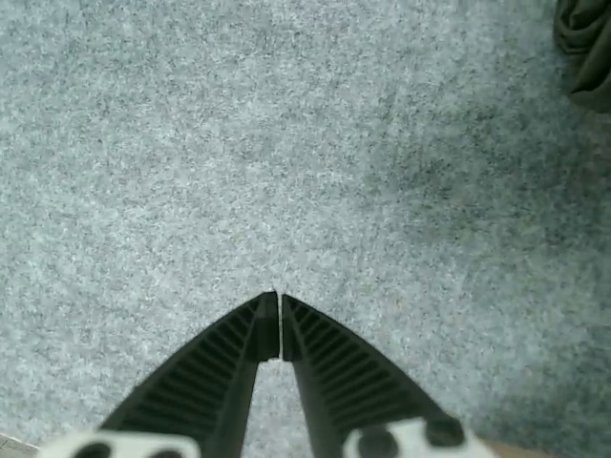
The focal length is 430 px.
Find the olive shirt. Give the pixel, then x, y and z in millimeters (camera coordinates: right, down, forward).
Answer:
(584, 49), at (110, -67, 166)

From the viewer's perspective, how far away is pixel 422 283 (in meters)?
0.189

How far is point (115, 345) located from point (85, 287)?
0.107ft

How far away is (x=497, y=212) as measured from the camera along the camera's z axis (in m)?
0.181

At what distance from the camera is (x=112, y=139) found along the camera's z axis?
0.633 ft

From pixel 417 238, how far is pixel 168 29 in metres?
0.134

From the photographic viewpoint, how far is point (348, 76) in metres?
0.173

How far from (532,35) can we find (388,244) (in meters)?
0.097

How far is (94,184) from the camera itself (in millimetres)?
199

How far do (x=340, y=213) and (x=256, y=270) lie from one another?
0.047m

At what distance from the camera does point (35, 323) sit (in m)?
0.219

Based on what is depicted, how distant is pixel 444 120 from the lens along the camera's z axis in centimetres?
17.4

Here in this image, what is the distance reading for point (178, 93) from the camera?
183 mm

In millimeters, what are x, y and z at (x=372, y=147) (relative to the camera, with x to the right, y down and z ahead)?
(31, -32, 179)

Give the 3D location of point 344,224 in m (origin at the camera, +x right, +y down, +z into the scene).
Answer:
(0.020, 0.000, 0.189)
